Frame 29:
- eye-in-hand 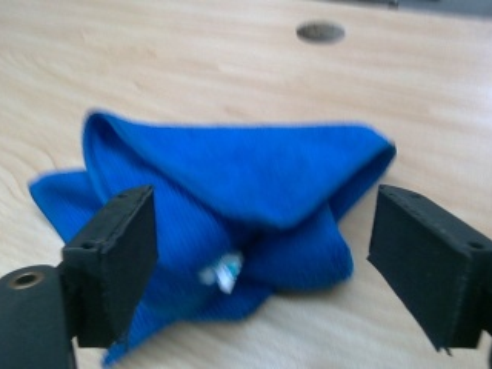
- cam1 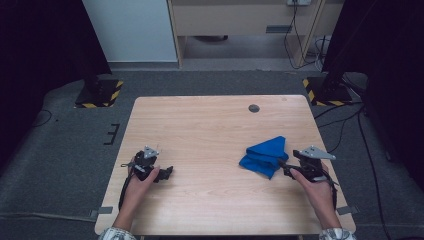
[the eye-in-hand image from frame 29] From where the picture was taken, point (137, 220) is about 8.0 centimetres away.
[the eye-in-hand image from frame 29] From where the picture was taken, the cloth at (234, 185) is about 15.0 centimetres away.
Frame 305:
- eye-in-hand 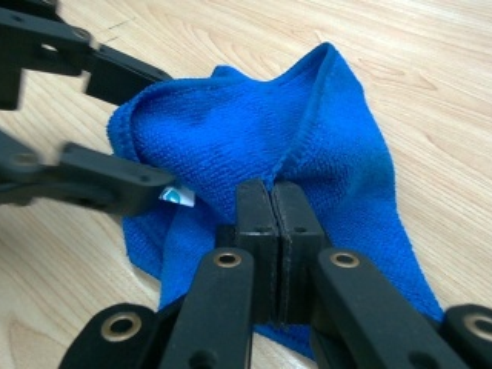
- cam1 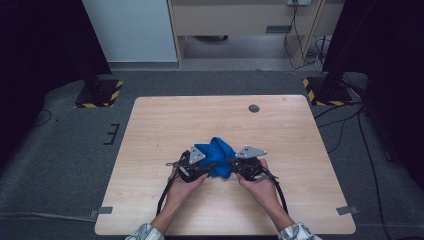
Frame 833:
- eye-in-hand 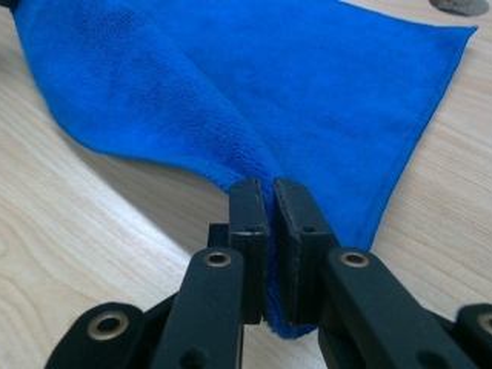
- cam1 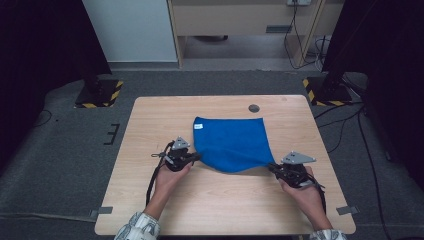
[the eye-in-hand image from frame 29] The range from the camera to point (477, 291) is 6.8 centimetres.
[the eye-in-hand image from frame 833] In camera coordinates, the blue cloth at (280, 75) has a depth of 23.6 centimetres.
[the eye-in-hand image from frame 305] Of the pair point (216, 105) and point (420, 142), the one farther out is point (420, 142).
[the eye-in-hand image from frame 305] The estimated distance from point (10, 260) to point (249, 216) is 14.9 centimetres.
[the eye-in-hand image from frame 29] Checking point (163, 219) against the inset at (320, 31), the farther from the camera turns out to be the inset at (320, 31).
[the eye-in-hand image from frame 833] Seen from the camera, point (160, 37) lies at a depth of 18.2 centimetres.
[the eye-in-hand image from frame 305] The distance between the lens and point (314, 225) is 7.7 centimetres.
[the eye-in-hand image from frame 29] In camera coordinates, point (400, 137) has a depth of 23.3 centimetres.
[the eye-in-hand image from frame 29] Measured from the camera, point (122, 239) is 7.1 centimetres away.
